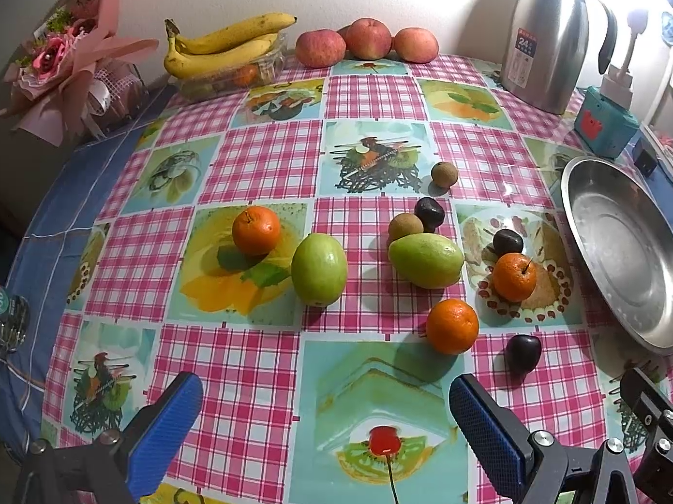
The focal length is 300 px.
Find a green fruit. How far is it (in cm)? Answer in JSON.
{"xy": [429, 261], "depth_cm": 18.2}
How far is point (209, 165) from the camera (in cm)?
29.6
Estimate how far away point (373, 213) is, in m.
0.24
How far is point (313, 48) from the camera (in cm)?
33.5
